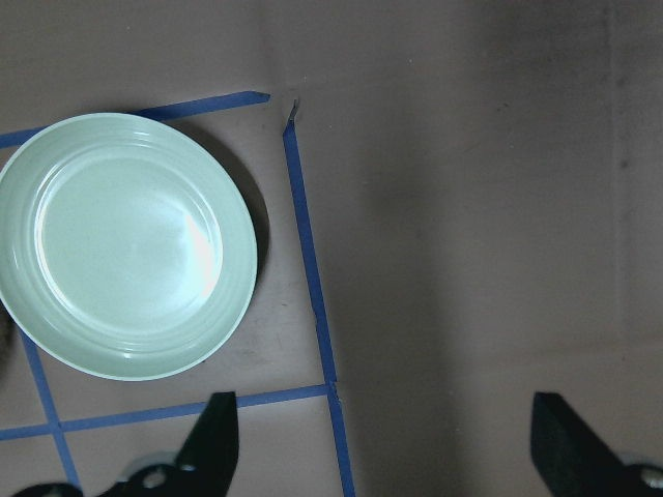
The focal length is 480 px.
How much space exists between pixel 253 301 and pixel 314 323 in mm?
51

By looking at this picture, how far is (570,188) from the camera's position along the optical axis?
1.189 ft

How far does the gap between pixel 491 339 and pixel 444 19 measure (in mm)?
244

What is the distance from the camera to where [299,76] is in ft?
1.13

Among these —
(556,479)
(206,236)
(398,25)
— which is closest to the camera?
(556,479)

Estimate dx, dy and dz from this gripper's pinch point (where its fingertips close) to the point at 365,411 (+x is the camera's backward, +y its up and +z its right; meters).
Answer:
(-0.238, -0.076, 0.013)

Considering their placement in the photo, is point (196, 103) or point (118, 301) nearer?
point (196, 103)

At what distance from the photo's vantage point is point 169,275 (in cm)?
37.2

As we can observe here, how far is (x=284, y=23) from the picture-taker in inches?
13.30

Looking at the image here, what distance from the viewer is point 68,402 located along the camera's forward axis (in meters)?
0.40

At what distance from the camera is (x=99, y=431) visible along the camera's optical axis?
40.1 centimetres

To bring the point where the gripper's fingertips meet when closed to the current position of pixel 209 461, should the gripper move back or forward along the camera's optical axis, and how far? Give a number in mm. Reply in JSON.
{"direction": "back", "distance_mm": 42}

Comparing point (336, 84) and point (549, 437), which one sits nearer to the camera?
point (549, 437)

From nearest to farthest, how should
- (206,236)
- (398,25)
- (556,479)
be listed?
(556,479), (398,25), (206,236)

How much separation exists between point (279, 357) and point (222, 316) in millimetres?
59

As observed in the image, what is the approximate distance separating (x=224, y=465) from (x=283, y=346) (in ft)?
0.84

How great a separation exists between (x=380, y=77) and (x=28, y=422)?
399 millimetres

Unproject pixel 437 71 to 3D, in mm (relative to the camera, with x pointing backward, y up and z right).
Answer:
(-345, 128, 74)

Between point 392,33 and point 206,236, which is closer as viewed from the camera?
point 392,33

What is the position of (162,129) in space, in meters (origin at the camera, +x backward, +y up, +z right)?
(-0.332, 0.083, -0.119)

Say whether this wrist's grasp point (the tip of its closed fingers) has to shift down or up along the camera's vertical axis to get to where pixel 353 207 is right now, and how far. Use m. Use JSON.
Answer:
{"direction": "up", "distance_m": 0.090}

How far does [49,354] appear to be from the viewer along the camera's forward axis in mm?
387

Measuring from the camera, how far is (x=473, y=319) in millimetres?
383

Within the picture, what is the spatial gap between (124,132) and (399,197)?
0.20m

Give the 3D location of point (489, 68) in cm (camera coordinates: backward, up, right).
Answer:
(-34.5, 13.1, 11.1)

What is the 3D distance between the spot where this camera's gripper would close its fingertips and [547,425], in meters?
0.05

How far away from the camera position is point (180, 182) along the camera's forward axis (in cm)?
35.6
